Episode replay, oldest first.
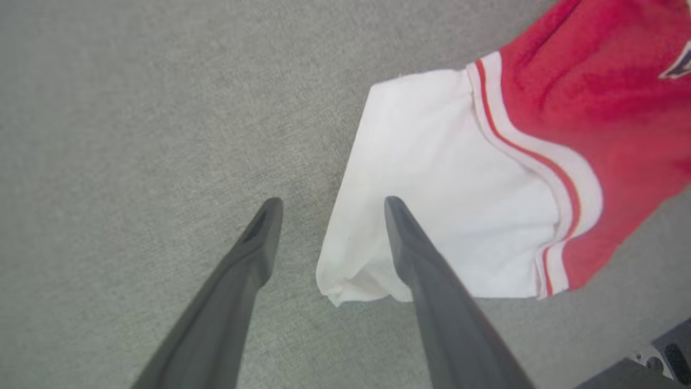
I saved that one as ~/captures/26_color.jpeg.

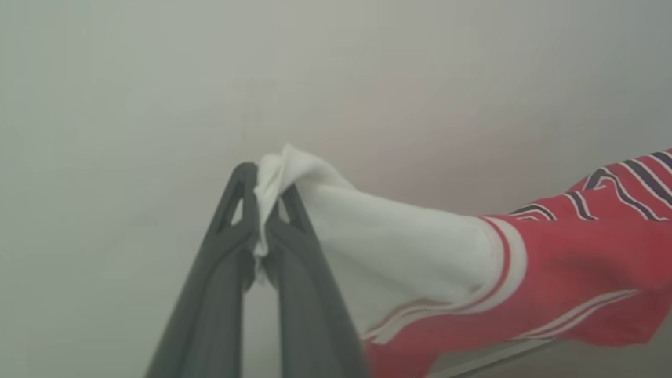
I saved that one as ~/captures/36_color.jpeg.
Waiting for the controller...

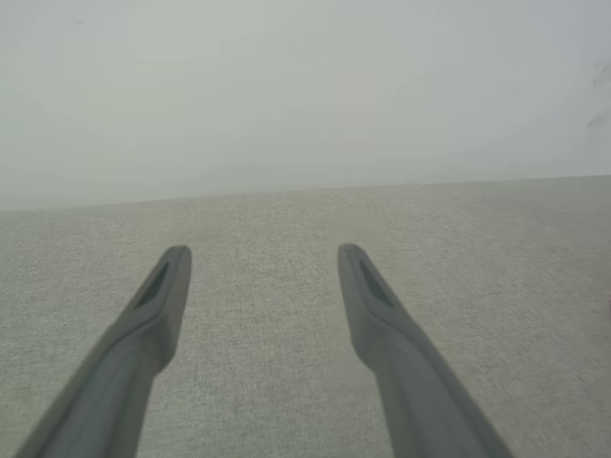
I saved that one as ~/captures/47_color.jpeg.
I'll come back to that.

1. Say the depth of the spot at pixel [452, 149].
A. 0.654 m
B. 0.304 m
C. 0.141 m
A. 0.654 m
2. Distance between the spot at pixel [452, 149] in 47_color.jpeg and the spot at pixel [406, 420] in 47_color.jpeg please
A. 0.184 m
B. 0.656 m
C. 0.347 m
B. 0.656 m
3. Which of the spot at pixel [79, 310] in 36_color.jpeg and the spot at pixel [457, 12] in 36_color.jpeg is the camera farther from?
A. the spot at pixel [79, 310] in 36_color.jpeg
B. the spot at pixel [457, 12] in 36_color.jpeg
A. the spot at pixel [79, 310] in 36_color.jpeg
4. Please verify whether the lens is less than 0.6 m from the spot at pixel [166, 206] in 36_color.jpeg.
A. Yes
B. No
A. Yes
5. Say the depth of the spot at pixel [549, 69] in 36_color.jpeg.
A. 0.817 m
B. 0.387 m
B. 0.387 m
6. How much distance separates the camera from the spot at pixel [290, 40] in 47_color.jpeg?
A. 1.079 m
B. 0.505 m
B. 0.505 m
